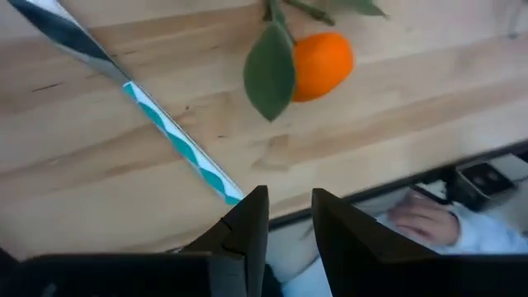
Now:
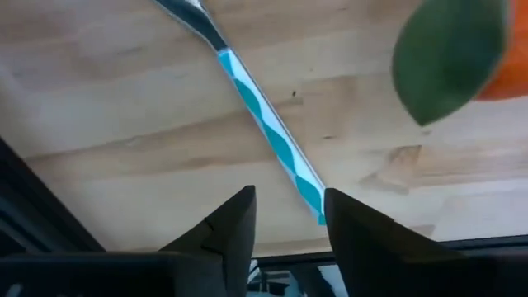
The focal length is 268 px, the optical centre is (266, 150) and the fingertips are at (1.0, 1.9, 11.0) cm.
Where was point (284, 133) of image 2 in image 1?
[185, 138]
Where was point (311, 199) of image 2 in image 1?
[216, 184]
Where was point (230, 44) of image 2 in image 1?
[132, 77]
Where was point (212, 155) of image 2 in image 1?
[130, 162]
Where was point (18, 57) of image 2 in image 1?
out of view
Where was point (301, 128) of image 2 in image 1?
[198, 132]
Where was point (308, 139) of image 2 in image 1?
[205, 140]
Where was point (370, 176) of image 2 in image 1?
[257, 161]
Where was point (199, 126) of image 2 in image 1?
[115, 140]
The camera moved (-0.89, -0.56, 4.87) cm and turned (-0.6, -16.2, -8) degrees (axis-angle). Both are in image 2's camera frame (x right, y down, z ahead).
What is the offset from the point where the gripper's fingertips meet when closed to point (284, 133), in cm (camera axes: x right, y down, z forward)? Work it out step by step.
Match in image 1: (185, 138)
Lens distortion: small
Without the rotation = (185, 138) rotated by (0.6, 16.2, 8) degrees = (265, 130)
Parallax in x = 265 - 284 = -19 px
Pixels from centre = 265 - 266 = -1 px
Depth = (focal length · move right - pixels from centre · move ahead) / parallax = (268 · (-0.89) - (-1) · 4.87) / (-19) = (-238.52 - (-4.87)) / (-19) = -233.65 / (-19) = 12.3 cm
Right of the camera = (x - centre x) · depth / focal length = (284 - 266) · 12.3 / 268 = 0.8 cm
Down from the camera = (y - centre y) · depth / focal length = (133 - 150) · 12.3 / 268 = -0.8 cm
From the fingertips = (right, down, depth) - fingertips = (0.8, -0.8, 12.3) - (1.0, 1.9, 11.0) = (-0.2, -2.7, 1.3) cm
Between the fingers? no
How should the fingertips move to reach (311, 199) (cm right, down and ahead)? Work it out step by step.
Match in image 1: (216, 184)
Lens distortion: small
Without the rotation = (216, 184) rotated by (0.6, 16.2, 8) degrees = (288, 179)
Parallax in x = 288 - 311 = -23 px
Pixels from centre = 288 - 266 = 22 px
Depth = (focal length · move right - pixels from centre · move ahead) / parallax = (268 · (-0.89) - 22 · 4.87) / (-23) = (-238.52 - 107.14) / (-23) = -345.66 / (-23) = 15.0 cm
Right of the camera = (x - centre x) · depth / focal length = (311 - 266) · 15.0 / 268 = 2.5 cm
Down from the camera = (y - centre y) · depth / focal length = (199 - 150) · 15.0 / 268 = 2.7 cm
From the fingertips = (right, down, depth) - fingertips = (2.5, 2.7, 15.0) - (1.0, 1.9, 11.0) = (1.5, 0.8, 4.0) cm
Between the fingers? no
